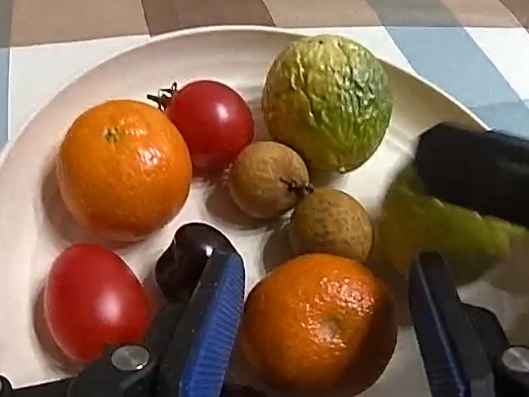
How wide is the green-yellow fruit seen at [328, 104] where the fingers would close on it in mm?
46 millimetres
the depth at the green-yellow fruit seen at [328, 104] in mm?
162 millimetres
